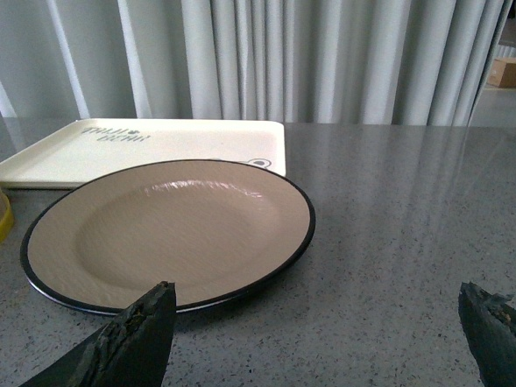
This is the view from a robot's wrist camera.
Where's the plate at <208, 227> relative to the claw, left or right?
left
How much does the wrist need to advance for the fingertips to be even with the plate at <208, 227>? Use cm.
roughly 19.9 cm
